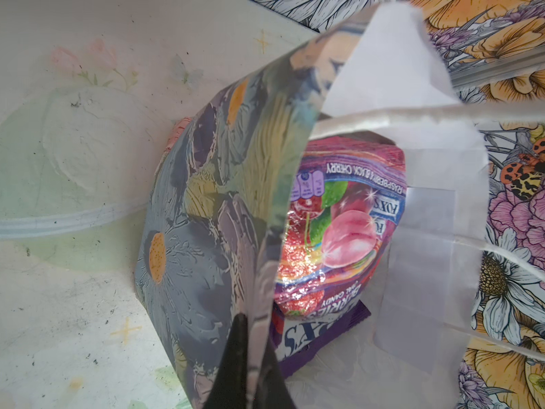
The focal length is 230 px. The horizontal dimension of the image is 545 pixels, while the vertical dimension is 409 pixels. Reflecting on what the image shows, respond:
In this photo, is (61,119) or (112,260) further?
(112,260)

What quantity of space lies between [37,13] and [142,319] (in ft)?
1.044

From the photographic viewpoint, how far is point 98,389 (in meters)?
0.247

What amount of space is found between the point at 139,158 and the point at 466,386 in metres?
1.136

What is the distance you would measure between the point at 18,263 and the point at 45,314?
2.20 inches

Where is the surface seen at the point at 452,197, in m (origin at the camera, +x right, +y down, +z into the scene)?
(0.136, -0.005, 0.186)

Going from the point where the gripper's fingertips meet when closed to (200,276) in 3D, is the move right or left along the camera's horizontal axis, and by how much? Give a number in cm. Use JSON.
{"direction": "left", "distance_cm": 2.9}

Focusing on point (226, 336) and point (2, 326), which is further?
point (2, 326)

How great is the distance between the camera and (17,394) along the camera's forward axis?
0.206 metres

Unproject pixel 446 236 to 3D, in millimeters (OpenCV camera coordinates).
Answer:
(136, 24, 193)

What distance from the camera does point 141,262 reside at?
22.0 cm

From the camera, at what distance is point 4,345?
0.648ft

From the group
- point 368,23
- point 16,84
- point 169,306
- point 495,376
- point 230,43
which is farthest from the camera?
point 495,376

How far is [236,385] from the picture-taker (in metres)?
0.062

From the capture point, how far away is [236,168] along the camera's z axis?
8.7 centimetres

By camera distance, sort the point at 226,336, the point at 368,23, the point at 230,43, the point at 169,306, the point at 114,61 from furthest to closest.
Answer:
the point at 230,43 → the point at 114,61 → the point at 169,306 → the point at 226,336 → the point at 368,23

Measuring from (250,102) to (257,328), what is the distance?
0.071m

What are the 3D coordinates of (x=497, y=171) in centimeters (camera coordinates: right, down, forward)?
(63.5, -8.8, 70.4)

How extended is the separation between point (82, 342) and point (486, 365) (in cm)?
105.6

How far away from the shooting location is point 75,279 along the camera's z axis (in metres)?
0.227

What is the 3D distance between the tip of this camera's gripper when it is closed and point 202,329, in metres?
0.036

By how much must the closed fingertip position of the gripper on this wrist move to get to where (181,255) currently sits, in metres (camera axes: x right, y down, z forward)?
(-0.046, -0.021, 0.035)

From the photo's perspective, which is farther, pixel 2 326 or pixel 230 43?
pixel 230 43

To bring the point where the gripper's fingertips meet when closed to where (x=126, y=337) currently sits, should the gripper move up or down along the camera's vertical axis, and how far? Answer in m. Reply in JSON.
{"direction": "down", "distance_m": 0.100}

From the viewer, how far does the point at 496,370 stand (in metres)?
0.744

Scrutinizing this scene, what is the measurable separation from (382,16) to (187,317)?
0.148 m

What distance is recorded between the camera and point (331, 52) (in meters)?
0.064
